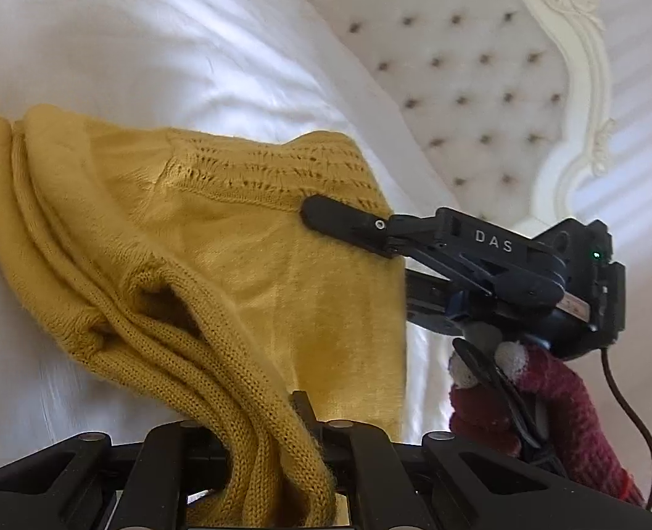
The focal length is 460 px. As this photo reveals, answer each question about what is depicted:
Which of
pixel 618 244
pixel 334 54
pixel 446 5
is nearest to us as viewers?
pixel 334 54

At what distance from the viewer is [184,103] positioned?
355 millimetres

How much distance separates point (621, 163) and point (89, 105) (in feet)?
5.877

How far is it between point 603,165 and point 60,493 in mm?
1774

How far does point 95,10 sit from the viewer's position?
28.7 cm

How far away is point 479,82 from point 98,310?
1.495 meters

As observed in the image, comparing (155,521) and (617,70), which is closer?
(155,521)

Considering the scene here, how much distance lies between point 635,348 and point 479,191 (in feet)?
3.389

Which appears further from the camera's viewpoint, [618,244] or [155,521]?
[618,244]

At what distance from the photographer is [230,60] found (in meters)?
0.475

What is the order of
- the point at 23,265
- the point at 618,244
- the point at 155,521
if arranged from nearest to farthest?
the point at 155,521, the point at 23,265, the point at 618,244

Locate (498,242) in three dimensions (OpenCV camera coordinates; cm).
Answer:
(8.1, -1.1, 20.5)

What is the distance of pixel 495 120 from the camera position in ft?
4.627

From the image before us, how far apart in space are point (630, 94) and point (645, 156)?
25.2 centimetres

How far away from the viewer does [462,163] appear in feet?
4.883

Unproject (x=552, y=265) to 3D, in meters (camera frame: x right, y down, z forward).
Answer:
(0.115, -0.001, 0.212)

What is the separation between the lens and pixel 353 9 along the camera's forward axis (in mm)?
1294

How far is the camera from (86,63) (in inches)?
9.98

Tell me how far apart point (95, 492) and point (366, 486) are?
4.9cm

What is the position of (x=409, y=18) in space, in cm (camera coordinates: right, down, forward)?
(28.4, -77.9, 129.1)

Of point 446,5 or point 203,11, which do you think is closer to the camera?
point 203,11

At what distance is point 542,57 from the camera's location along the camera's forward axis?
1.292 m

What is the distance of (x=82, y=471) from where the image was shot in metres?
0.069
